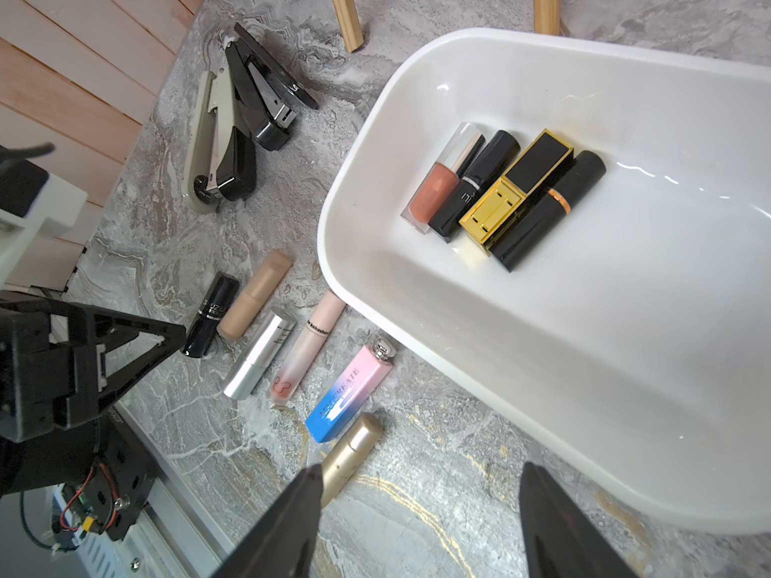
> Compute the lateral displacement of the white storage box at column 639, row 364 from the center of the fingertips.
right by 115 millimetres
> Along the approach direction, how far must the gripper still advance to reach the white storage box?
84 millimetres
